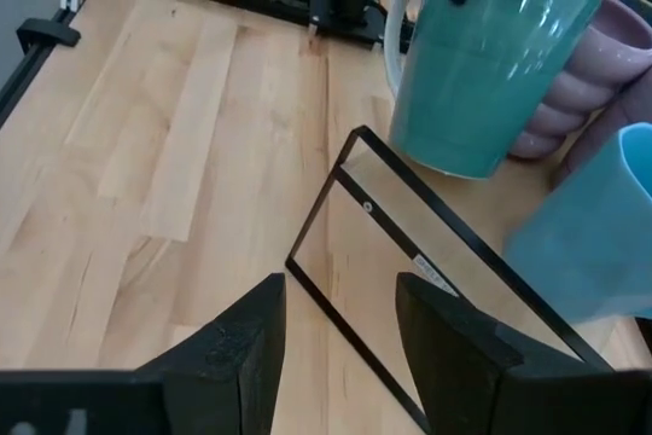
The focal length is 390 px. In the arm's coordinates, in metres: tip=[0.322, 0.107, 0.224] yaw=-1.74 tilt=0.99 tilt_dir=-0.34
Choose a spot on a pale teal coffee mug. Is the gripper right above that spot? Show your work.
Pale teal coffee mug: pixel (603, 251)
Where the gripper would land: (245, 418)
Error right in the image ≈ 0.152 m
Error up in the image ≈ 0.051 m
Image right, in the arm's axes = (cos(yaw), sin(yaw)) = (cos(-1.74), sin(-1.74)) = (-0.168, -0.986)
Image up, in the arm's axes = (-sin(yaw), cos(yaw)) = (0.986, -0.168)
Move = error right × image right + error up × image up = 0.152 × (-0.168, -0.986) + 0.051 × (0.986, -0.168) = (0.025, -0.158) m
Goal = tip + move = (0.322, 0.107) + (0.025, -0.158) = (0.347, -0.051) m
Length of the move = √(0.025² + (-0.158)²) = 0.160 m
Lined up (within 0.02 m)? 0.160 ≥ 0.02, so no
